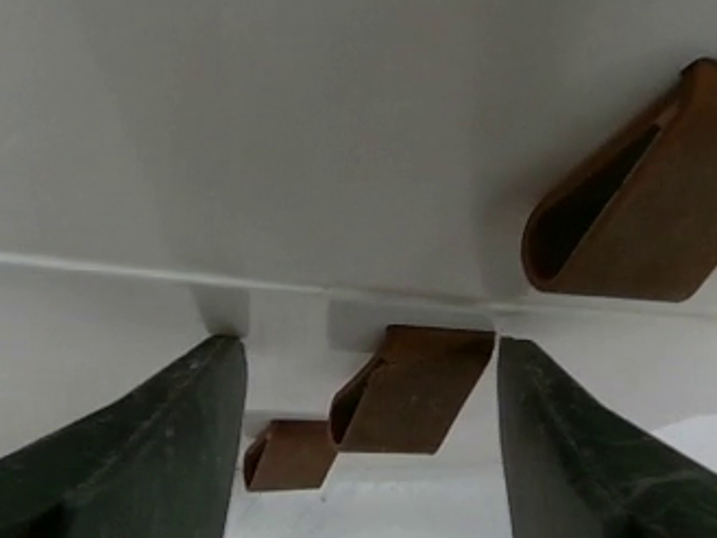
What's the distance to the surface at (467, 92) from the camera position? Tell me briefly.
The depth at the surface at (467, 92) is 8.8 cm.
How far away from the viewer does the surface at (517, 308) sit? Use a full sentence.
In camera coordinates, the surface at (517, 308) has a depth of 14.1 cm.
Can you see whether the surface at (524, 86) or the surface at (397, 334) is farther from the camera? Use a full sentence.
As for the surface at (524, 86) and the surface at (397, 334), the farther away is the surface at (397, 334).
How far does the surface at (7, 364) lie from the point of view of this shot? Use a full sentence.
From the lens, the surface at (7, 364) is about 16.0 cm away.
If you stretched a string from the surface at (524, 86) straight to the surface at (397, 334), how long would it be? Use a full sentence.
The surface at (524, 86) and the surface at (397, 334) sit about 6.4 cm from each other.
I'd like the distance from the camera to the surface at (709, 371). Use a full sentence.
The camera sees the surface at (709, 371) at a depth of 18.7 cm.
